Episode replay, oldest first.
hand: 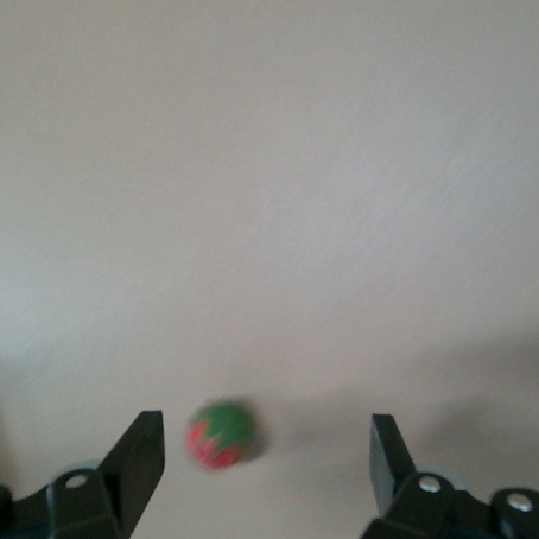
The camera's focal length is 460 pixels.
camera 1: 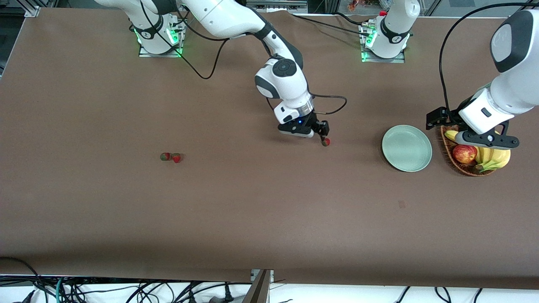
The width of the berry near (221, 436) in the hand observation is 36 mm.
